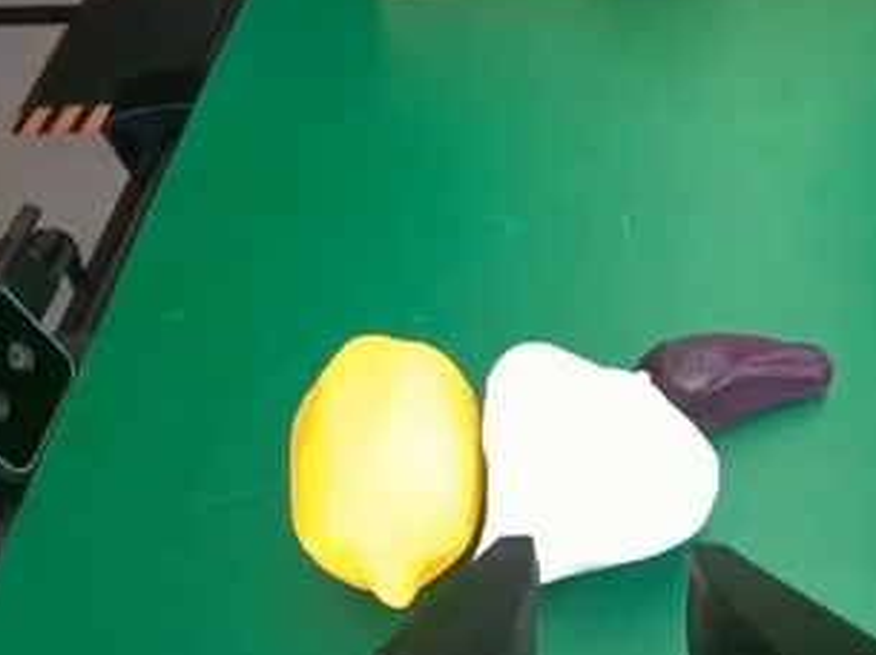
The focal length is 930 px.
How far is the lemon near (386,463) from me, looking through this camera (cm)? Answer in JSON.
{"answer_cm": 21.1}
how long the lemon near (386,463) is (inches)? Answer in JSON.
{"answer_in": 2.6}
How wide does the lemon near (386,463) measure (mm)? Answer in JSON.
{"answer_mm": 46}
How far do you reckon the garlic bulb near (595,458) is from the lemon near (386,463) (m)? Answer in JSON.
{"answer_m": 0.047}
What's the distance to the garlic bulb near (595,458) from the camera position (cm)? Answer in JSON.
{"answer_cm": 20.9}
